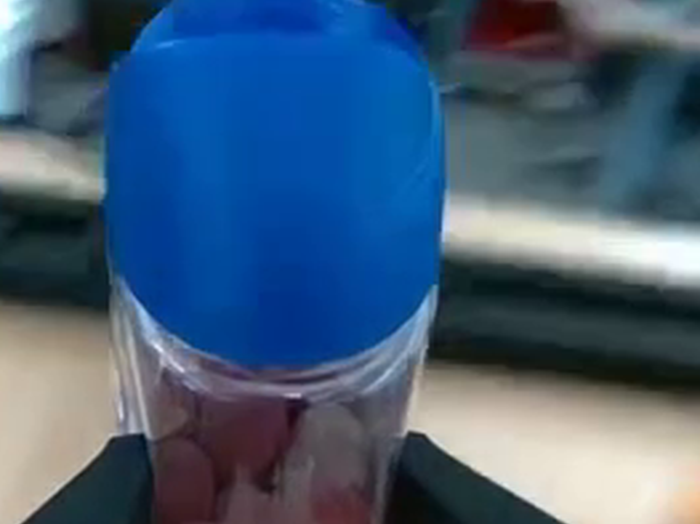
<question>Work out which of the blue cap at (x=272, y=184) and the spot at pixel (x=6, y=51) is closer to the camera.</question>
<answer>blue cap at (x=272, y=184)</answer>
<question>Which is more close to camera, the spot at pixel (x=645, y=113) or the spot at pixel (x=461, y=512)?</question>
<answer>spot at pixel (x=461, y=512)</answer>
<question>Measure the straight-line distance from the blue cap at (x=272, y=184) to the spot at pixel (x=429, y=456). Measure in centimeters. Number only.</question>
<answer>3.7</answer>
<question>Depth reading at the spot at pixel (x=429, y=456)? Measure in centimeters. Number only.</question>
<answer>10.0</answer>
